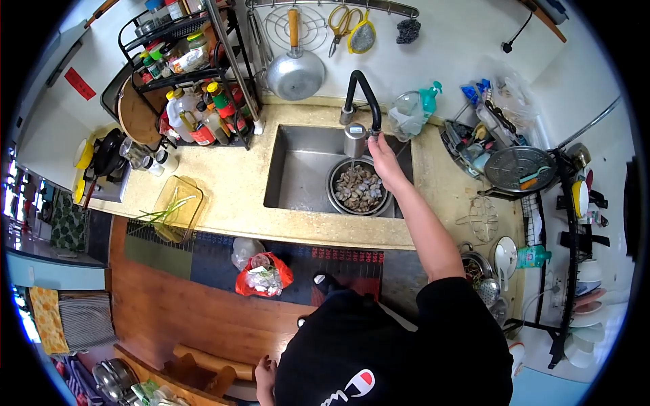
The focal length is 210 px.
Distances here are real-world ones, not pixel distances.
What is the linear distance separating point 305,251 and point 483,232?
113.7 cm

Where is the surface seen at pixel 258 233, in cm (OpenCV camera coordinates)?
(-22.1, 8.1, 69.1)

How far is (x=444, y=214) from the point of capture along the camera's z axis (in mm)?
723

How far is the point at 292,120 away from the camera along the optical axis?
2.606ft

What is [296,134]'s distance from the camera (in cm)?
87.6

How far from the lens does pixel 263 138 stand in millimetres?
773

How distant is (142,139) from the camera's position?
0.542 metres

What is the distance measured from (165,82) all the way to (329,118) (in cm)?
65.7

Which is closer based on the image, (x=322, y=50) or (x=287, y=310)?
(x=322, y=50)

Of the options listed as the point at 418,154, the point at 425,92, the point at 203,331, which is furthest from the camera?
the point at 203,331

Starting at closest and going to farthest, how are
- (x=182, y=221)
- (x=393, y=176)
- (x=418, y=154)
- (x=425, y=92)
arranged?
(x=393, y=176), (x=425, y=92), (x=182, y=221), (x=418, y=154)

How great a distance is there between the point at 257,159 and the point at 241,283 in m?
0.656

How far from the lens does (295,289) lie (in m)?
1.391

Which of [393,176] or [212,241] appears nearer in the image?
[393,176]

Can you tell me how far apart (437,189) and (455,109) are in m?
0.383

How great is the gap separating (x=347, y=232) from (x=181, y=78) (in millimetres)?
770

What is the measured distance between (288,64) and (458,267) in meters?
0.701

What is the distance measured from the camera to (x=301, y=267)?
4.809 ft

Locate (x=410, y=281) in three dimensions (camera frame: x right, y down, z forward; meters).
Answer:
(0.429, 0.352, 0.912)

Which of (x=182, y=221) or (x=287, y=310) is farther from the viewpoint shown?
(x=287, y=310)

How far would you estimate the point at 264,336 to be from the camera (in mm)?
1293

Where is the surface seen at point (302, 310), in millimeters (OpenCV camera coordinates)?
(-144, 707, 1339)

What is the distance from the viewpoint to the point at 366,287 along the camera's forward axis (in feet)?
4.772
